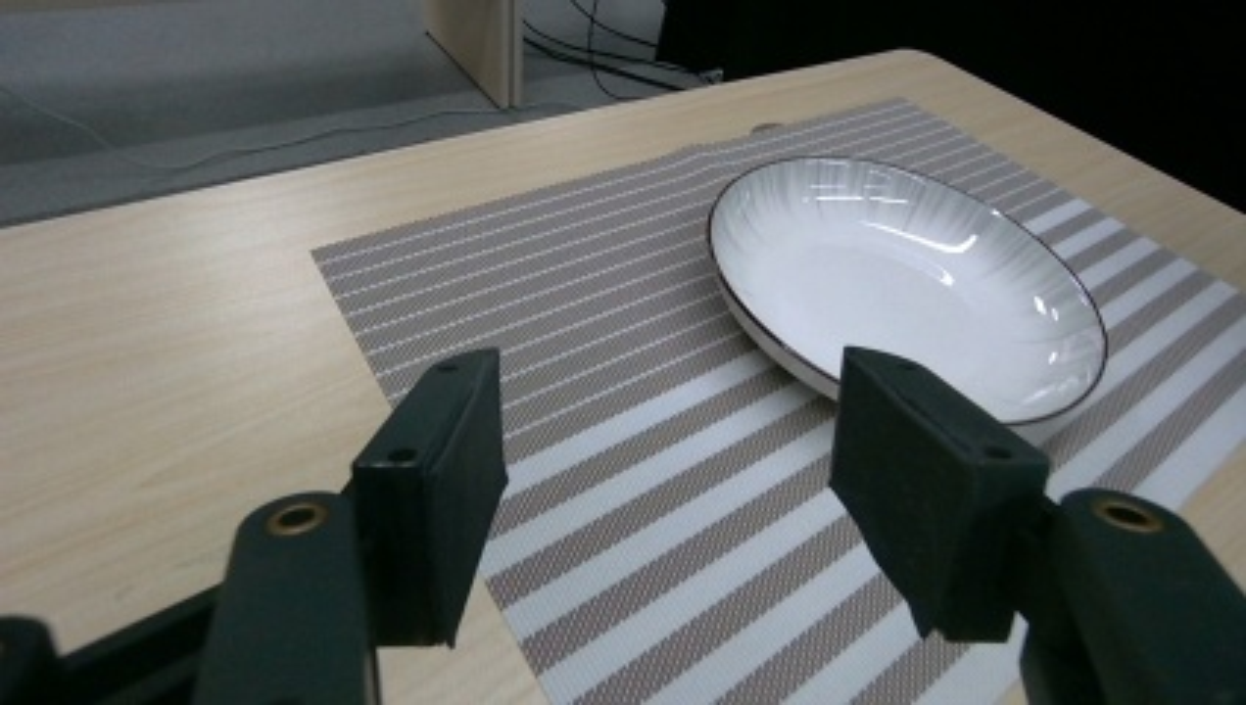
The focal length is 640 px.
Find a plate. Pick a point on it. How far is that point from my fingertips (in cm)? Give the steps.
Where the fingertips would meet: at (677, 395), depth ≈ 11.4 cm
Plate: at (868, 259), depth ≈ 34.6 cm
Ahead = object depth - fingertip depth = 34.6 - 11.4 = 23.2 cm
Right of the fingertips ≈ 12.4 cm
Down from the fingertips ≈ -5.8 cm
Total distance = √(ahead² + right² + down²) = √(23.2² + 12.4² + (-5.8)²) = 26.9 cm
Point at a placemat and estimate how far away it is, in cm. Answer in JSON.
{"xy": [689, 588], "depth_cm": 21.3}
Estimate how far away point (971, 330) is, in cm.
32.2
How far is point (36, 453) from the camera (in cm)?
21.6
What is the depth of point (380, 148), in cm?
151.5
